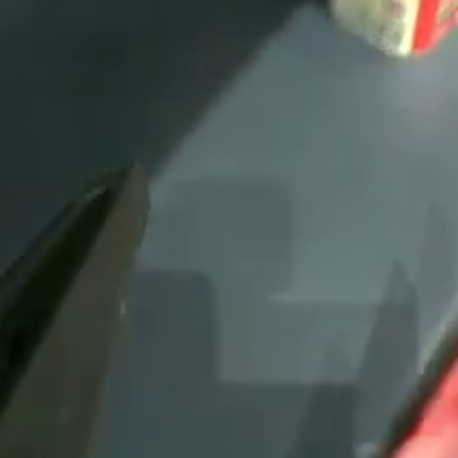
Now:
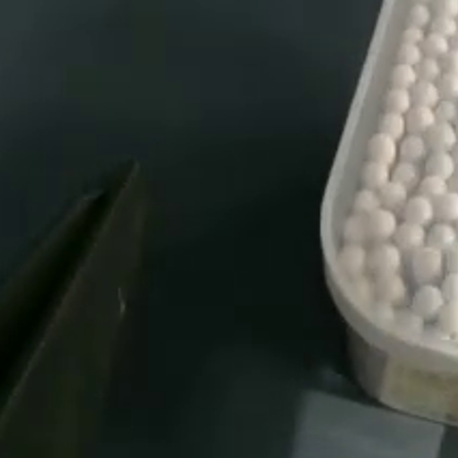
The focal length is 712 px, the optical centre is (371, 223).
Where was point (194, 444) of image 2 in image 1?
[244, 4]
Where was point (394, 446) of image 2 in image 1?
[341, 38]
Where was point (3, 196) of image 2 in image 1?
out of view
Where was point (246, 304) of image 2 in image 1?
out of view
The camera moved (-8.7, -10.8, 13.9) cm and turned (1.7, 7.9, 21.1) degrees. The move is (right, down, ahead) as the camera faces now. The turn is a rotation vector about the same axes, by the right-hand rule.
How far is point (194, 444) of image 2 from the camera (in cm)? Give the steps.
In image 1: (244, 4)
Lens distortion: small
Corrected for the turn = (244, 4) rotated by (-1.7, -7.9, -21.1) degrees = (73, 98)
Parallax in y = 98 - 444 = -346 px
Pixels from centre = 98 - 223 = -125 px
Depth = (focal length * move down - pixels from centre * move ahead) / parallax = (712 * (-10.8) - (-125) * 13.9) / (-346) = (-7689.6 - (-1737.5)) / (-346) = -5952.1 / (-346) = 17.2 cm
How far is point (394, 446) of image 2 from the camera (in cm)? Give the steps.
In image 1: (341, 38)
Lens distortion: small
Corrected for the turn = (341, 38) rotated by (-1.7, -7.9, -21.1) degrees = (182, 98)
Parallax in y = 98 - 446 = -348 px
Pixels from centre = 98 - 223 = -125 px
Depth = (focal length * move down - pixels from centre * move ahead) / parallax = (712 * (-10.8) - (-125) * 13.9) / (-348) = (-7689.6 - (-1737.5)) / (-348) = -5952.1 / (-348) = 17.1 cm
